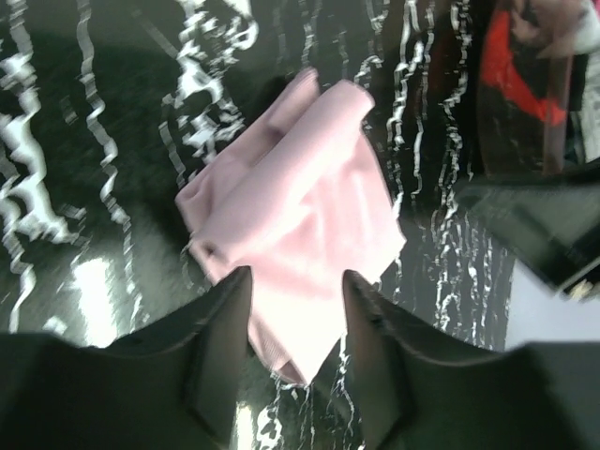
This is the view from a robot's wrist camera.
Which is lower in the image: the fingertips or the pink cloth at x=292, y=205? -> The fingertips
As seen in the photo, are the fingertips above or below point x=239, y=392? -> Above
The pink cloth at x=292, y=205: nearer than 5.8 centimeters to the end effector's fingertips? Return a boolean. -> False
